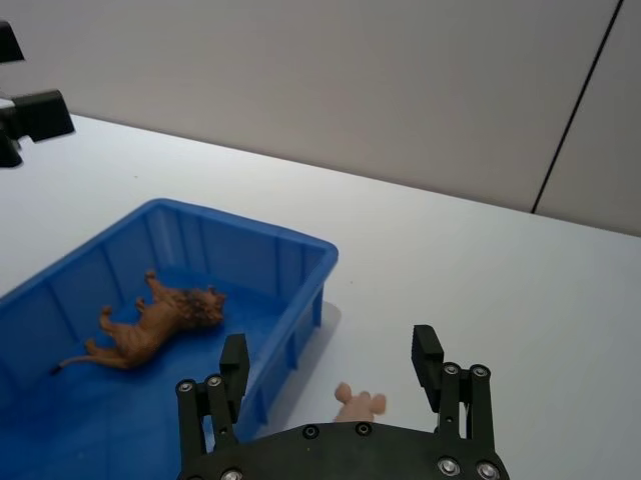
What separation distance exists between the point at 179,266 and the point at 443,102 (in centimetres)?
35.4

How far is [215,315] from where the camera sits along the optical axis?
30.7cm

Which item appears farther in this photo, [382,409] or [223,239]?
[223,239]

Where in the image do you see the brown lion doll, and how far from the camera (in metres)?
[151,324], 0.289 metres

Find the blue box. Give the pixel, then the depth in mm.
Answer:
[248,224], 324 mm

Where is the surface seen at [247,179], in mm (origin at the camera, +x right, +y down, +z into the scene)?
(-95, -82, 531)

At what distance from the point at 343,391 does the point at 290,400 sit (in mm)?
57

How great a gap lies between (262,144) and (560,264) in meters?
0.420

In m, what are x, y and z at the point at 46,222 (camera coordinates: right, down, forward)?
(-0.305, -0.020, 0.438)

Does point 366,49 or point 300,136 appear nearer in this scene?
point 366,49

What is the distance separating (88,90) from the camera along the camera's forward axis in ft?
2.141

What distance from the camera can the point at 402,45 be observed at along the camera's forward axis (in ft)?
1.494

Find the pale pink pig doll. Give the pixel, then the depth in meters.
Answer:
(360,404), 0.232 meters

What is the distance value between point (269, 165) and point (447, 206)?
25.0 cm

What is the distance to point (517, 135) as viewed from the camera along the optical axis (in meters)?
0.459

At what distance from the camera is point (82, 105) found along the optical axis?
0.678 metres

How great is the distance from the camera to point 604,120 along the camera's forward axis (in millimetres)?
418

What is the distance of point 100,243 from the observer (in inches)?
11.69

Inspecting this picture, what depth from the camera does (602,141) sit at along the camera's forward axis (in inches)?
16.87
